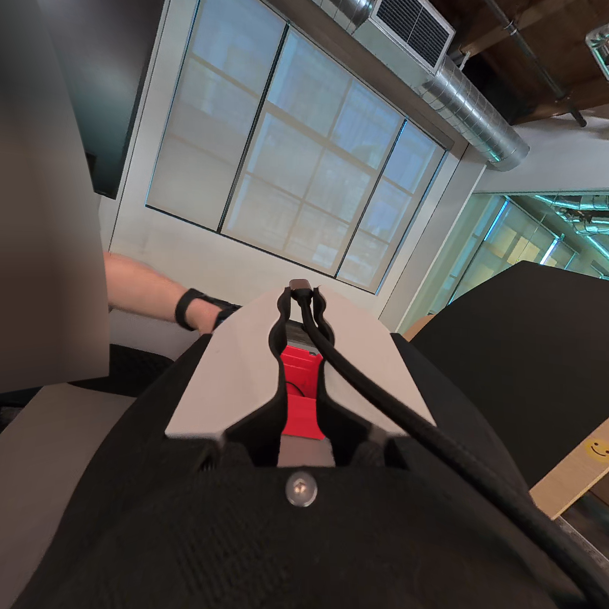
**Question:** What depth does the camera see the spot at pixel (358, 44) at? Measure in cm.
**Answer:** 258.3 centimeters

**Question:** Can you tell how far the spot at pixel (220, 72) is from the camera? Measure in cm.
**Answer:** 244.3 centimeters

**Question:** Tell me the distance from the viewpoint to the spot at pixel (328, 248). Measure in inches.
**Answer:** 133.1 inches

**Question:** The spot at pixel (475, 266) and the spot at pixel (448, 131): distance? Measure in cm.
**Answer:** 206.8 centimeters

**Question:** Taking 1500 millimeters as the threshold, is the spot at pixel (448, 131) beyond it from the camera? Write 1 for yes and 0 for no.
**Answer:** 1

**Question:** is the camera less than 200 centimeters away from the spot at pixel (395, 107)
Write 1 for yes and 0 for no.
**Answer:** 0

